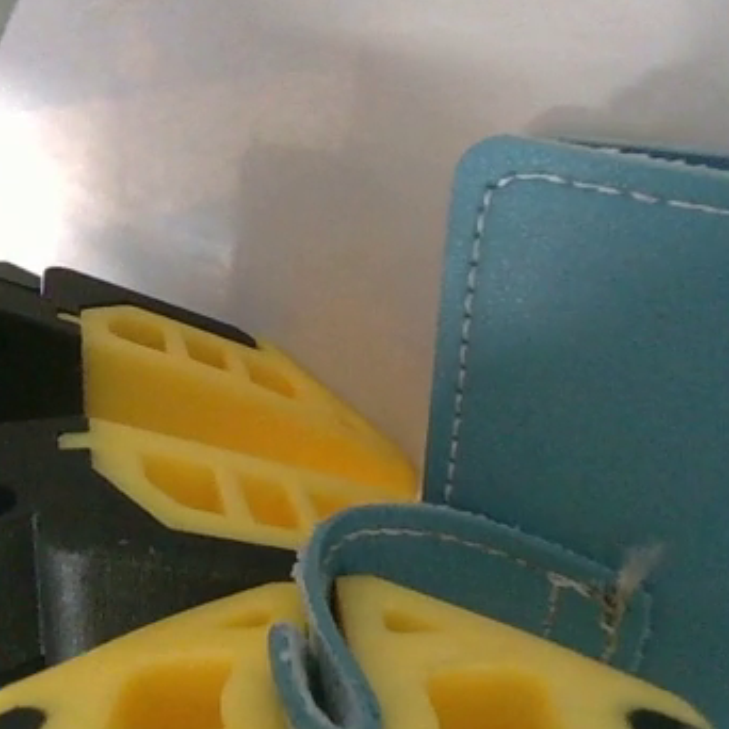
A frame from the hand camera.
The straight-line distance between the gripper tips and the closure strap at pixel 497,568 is 0.02 meters.
